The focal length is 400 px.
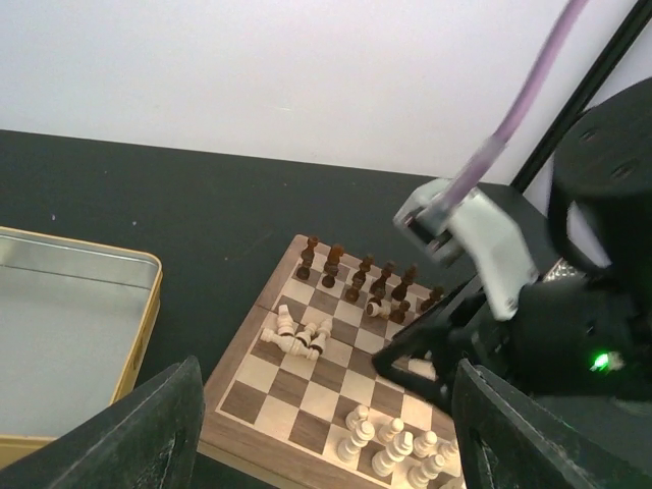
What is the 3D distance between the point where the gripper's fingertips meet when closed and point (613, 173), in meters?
0.103

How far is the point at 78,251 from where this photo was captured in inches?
14.94

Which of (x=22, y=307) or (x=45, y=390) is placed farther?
(x=22, y=307)

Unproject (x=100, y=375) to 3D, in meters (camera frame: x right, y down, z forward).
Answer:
(-0.196, 0.110, 0.341)

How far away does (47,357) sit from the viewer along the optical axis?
0.340 metres

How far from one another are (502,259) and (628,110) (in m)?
0.086

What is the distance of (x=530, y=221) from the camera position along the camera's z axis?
84.6 centimetres

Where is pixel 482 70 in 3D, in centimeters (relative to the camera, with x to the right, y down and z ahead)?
(29.6, -33.8, 75.8)

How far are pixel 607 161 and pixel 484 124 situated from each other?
2.657ft

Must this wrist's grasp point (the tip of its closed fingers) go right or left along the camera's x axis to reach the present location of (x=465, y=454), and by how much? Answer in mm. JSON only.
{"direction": "right", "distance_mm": 29}

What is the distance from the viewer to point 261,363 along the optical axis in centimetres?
36.9

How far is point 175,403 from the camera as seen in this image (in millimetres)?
79

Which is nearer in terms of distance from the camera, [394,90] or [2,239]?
[2,239]

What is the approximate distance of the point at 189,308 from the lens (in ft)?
1.384

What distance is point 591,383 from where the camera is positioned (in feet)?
0.557

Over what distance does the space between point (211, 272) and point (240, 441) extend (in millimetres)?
209

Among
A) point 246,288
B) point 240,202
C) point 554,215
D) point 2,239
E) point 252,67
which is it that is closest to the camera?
point 554,215

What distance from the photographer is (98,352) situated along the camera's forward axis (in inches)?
13.97

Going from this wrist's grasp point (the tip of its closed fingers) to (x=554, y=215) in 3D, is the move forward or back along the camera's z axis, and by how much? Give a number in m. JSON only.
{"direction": "forward", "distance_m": 0.055}

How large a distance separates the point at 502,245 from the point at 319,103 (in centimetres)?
57.1

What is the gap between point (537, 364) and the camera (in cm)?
18.2

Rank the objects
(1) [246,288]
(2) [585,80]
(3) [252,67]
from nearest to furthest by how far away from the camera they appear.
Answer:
1. (1) [246,288]
2. (3) [252,67]
3. (2) [585,80]

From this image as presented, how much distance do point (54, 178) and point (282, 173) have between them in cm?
32.7

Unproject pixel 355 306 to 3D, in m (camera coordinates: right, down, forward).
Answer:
(0.032, 0.068, 0.462)

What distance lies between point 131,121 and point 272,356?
1.535ft

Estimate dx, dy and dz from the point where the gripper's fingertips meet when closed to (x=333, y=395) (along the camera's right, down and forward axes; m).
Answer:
(0.005, 0.104, 0.272)

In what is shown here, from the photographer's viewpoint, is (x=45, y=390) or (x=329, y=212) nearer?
(x=45, y=390)
